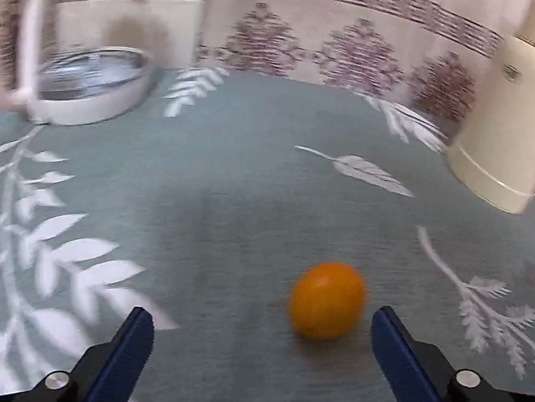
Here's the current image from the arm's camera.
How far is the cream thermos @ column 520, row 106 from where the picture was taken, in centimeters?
Around 25.2 cm.

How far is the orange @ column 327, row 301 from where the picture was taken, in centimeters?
Around 15.7 cm.

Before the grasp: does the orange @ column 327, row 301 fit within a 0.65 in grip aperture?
nope

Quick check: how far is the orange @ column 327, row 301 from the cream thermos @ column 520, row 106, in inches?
approx 11.7 in

